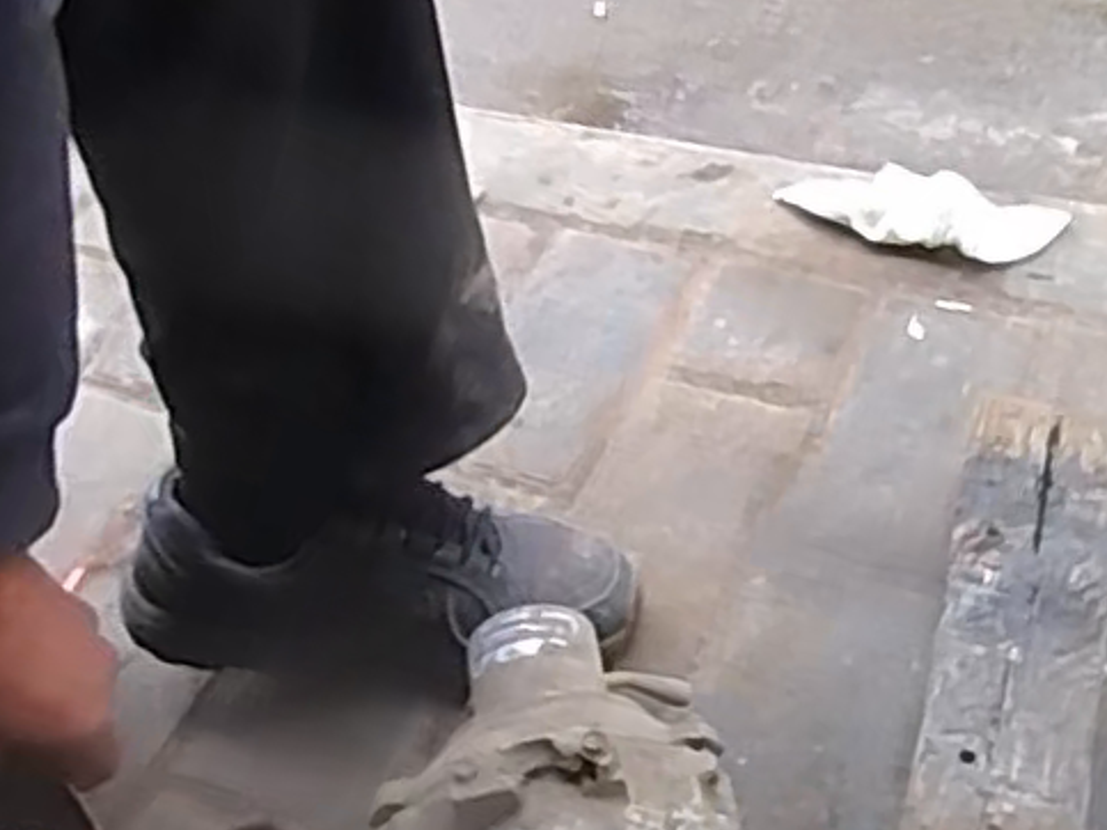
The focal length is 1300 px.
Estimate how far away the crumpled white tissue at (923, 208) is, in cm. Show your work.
Edges: (777, 188), (1057, 239)
Real span ≈ 20.7 cm
Span in the image = √((1057 − 777)² + (239 − 188)²) = 285 px
Depth = focal length × real span / span in the image = 1300 × 20.7 / 285 = 94.4 cm
